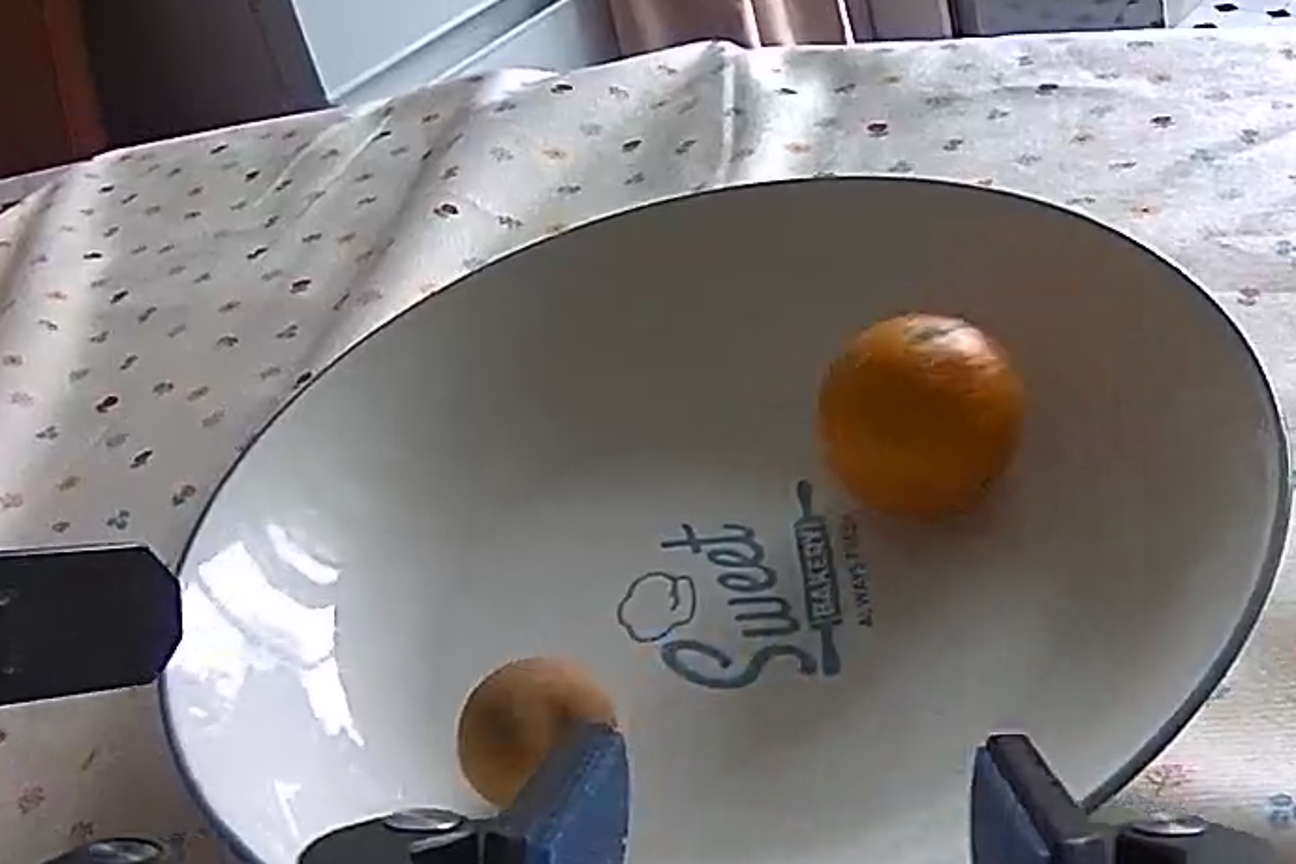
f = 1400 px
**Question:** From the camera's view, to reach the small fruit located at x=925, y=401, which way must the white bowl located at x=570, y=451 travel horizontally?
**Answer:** right

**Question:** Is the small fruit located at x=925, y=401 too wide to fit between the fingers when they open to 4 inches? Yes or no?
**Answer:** no

